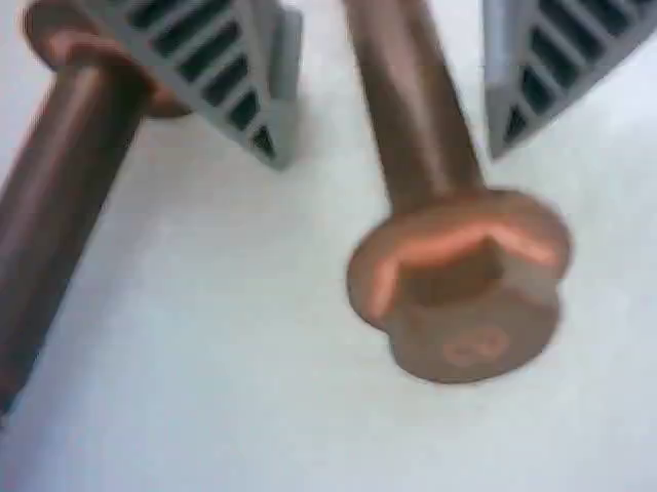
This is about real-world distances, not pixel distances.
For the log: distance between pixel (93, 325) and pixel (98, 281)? about 0.6 inches
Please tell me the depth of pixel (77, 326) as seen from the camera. about 5.4 inches
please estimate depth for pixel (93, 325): about 5.4 inches
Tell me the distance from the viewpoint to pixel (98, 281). about 5.1 inches
